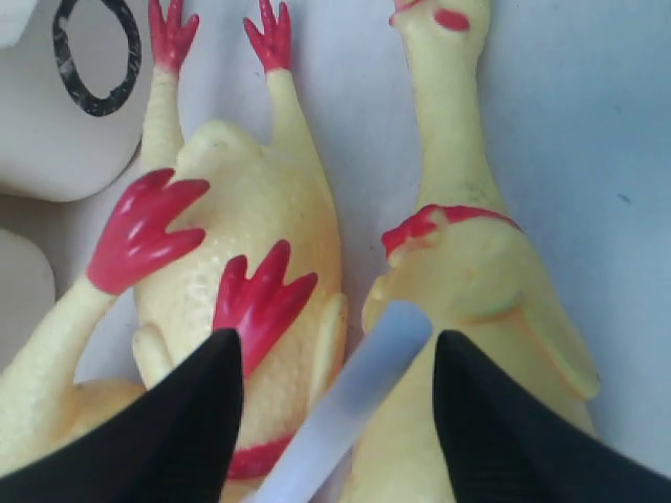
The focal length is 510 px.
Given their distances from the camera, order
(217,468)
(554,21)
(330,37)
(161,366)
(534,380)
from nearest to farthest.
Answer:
(217,468) < (534,380) < (161,366) < (554,21) < (330,37)

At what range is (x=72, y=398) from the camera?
184 mm

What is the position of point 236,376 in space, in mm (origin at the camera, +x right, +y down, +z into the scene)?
(-21, 32, 112)

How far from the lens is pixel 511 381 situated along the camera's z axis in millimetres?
93

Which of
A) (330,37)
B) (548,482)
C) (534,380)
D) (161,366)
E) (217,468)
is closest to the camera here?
(548,482)

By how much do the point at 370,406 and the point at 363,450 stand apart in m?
0.041

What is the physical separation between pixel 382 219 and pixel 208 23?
184 mm

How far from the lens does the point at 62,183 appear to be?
0.293 metres

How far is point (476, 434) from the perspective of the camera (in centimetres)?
8.9

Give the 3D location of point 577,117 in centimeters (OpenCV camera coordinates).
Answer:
(10.7, -4.9, 23.0)

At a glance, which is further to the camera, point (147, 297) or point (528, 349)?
point (147, 297)

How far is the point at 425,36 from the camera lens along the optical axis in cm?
22.0

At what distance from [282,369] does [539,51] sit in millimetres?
188

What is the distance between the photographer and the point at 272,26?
28.7 centimetres

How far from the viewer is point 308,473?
0.133 m

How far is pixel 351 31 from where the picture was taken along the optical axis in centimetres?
28.9

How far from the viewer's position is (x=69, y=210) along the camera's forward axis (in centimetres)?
31.8

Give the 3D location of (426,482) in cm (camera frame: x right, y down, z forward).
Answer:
(2.4, 6.6, 13.4)

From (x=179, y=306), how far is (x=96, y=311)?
0.082ft

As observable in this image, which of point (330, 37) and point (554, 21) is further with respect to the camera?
point (330, 37)

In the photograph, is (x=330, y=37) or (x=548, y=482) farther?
(x=330, y=37)

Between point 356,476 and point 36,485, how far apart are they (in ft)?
0.367
